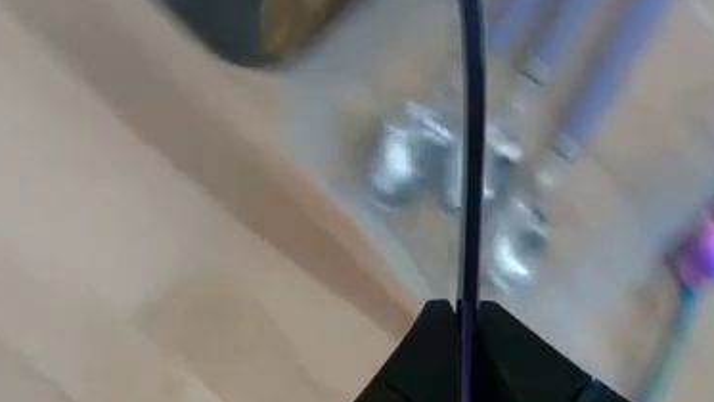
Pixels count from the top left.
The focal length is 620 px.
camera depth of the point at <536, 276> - 290 millimetres
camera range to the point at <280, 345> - 292 millimetres
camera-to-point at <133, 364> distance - 292 millimetres
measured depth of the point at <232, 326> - 291 millimetres
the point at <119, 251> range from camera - 287 millimetres
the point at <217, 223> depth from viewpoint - 286 millimetres
